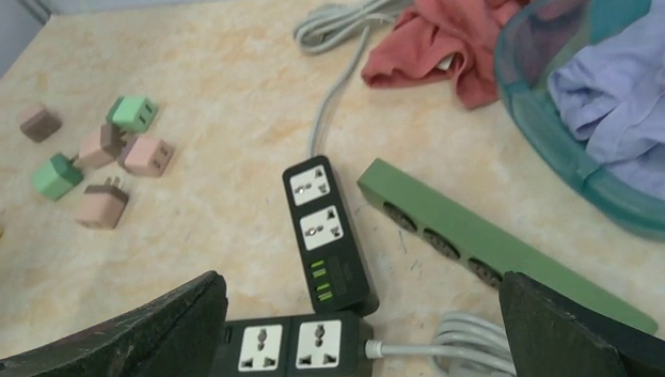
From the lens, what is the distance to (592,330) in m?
0.088

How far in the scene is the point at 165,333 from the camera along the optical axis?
107mm

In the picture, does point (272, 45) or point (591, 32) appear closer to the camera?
point (591, 32)

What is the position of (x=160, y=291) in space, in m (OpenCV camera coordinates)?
(-0.167, 0.101, 0.463)

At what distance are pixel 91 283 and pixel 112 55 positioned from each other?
39.7 cm

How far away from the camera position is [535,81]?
1.388ft

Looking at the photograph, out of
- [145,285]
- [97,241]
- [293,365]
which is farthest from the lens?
[97,241]

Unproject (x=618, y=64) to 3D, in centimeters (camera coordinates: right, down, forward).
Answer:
(24.5, -10.6, 37.7)

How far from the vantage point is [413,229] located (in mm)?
382

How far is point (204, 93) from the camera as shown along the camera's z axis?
2.019 feet

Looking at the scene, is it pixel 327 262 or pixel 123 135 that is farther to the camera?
pixel 123 135

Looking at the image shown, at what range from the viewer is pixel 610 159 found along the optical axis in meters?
0.351

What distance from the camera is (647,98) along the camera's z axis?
1.128 ft

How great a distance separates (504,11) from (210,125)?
1.157 feet

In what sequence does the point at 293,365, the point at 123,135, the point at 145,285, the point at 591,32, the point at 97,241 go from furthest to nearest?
the point at 123,135 → the point at 97,241 → the point at 145,285 → the point at 591,32 → the point at 293,365

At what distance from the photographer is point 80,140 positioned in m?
0.647

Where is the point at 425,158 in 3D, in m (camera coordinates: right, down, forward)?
(0.091, -0.029, 0.444)

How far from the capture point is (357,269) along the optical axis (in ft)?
1.212

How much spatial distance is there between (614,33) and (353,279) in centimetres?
33.6

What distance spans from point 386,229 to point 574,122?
0.623ft

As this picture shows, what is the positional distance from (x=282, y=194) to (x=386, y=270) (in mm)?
145

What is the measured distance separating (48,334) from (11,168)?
0.292m

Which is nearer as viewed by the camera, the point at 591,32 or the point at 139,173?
the point at 591,32
